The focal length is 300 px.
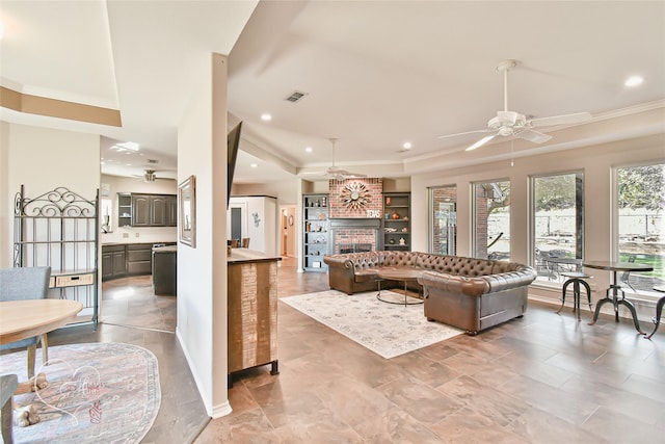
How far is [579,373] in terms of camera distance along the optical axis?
289 cm

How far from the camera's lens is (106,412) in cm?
228

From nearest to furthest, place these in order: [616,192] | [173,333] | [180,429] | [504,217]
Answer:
[180,429] < [173,333] < [616,192] < [504,217]

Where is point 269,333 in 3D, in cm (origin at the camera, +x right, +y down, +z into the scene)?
(-60, 106, 288)

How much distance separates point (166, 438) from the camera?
6.64 feet

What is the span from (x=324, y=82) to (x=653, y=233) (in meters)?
5.30

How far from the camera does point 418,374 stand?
2887 mm

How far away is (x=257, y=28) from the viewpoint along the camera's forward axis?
242 centimetres

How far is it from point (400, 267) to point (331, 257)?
152 cm

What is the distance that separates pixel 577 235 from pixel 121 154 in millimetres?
8323

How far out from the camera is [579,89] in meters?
3.65

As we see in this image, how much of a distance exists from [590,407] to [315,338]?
105 inches

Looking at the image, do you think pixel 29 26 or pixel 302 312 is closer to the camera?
pixel 29 26

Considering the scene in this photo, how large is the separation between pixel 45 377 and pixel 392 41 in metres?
4.20

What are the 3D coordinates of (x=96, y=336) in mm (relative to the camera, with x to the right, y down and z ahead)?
(-2965, 1434, 3807)

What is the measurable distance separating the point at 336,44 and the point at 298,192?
6551 millimetres

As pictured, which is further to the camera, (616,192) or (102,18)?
(616,192)

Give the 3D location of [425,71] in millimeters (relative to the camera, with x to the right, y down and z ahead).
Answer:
(970, -1572, 3166)

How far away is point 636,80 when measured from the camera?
11.1ft

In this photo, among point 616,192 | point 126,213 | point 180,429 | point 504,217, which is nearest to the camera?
point 180,429

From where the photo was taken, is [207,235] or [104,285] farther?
[104,285]

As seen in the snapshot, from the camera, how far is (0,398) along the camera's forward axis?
5.30 ft

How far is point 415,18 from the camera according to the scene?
2.32m
